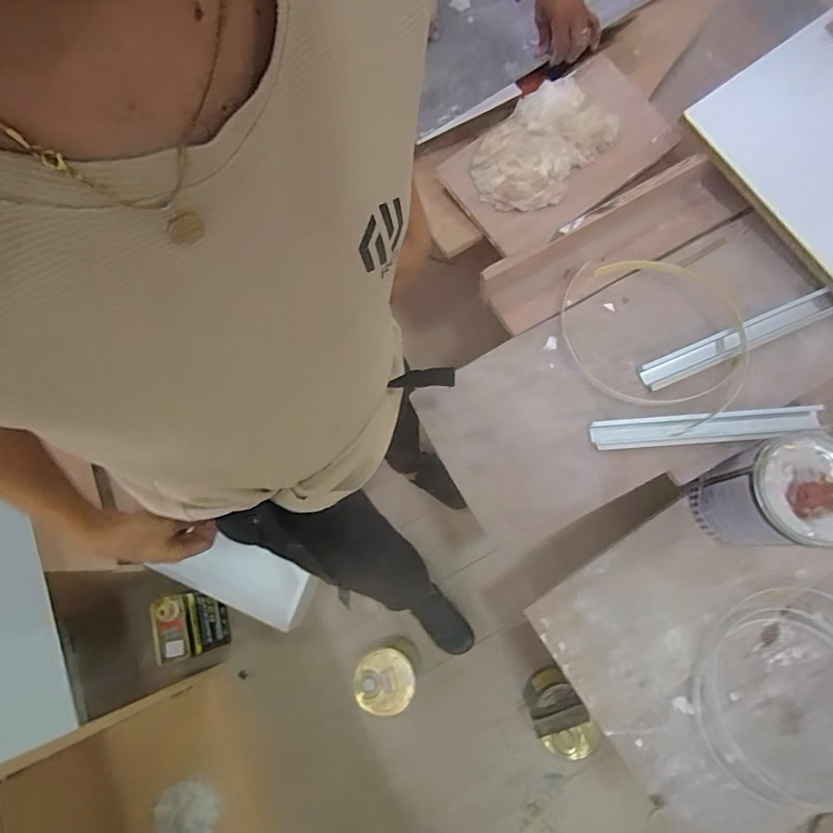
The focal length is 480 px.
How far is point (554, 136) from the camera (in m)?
0.849
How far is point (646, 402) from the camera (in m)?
0.749
